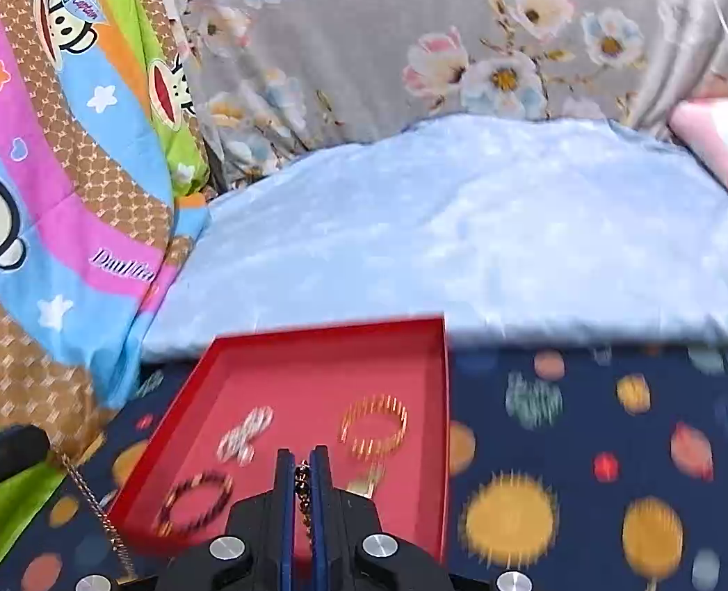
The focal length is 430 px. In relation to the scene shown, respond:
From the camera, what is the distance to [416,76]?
0.99 metres

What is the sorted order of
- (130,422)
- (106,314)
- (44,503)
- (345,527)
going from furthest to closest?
(106,314) > (130,422) > (44,503) > (345,527)

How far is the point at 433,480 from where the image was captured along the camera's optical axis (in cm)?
29.4

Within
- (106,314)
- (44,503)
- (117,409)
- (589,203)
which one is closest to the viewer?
(44,503)

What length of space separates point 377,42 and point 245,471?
1004 millimetres

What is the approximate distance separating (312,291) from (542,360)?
10.80 inches

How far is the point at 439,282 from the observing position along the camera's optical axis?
476 millimetres

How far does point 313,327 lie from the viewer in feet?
1.37

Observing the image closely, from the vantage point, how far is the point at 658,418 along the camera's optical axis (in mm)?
294

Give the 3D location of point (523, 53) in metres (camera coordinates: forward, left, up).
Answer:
(0.891, -0.409, 0.604)

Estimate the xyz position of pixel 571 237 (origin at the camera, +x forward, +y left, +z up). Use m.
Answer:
(0.529, -0.279, 0.085)

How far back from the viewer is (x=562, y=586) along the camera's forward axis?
19.9 cm

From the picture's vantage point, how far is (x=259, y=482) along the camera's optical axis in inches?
12.45

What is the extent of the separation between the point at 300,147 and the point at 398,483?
1.05 m

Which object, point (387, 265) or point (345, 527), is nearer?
point (345, 527)

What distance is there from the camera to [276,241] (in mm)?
667

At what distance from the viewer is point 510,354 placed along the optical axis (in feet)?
1.31

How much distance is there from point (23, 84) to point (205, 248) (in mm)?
468

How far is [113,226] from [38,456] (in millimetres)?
593

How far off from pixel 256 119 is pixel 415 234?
748 mm

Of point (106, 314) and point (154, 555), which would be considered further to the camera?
point (106, 314)

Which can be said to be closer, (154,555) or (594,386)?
(154,555)

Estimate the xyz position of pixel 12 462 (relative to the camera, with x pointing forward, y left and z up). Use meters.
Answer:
(0.120, 0.140, -0.063)
